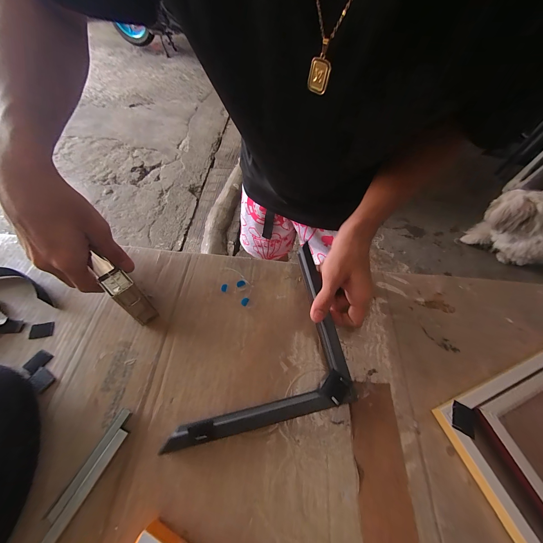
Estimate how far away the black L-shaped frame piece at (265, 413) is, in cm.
27.1
